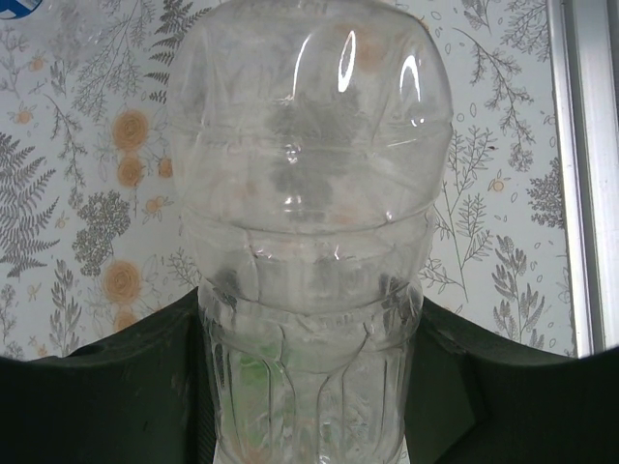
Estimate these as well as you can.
Which is closest to the camera between pixel column 509, row 100 and pixel column 18, row 60? Answer: Pixel column 509, row 100
Which is closest to the camera between pixel column 185, row 286 and pixel column 564, row 286? Answer: Pixel column 564, row 286
Could you work out the distance between pixel column 595, row 23 and pixel column 509, row 100? Measure in inches. Answer: 3.3 in
distance camera pixel column 595, row 23
Measure in inches. Answer: 11.4 in
what depth is pixel column 458, row 137 at
Measure in inches. Answer: 11.9 in
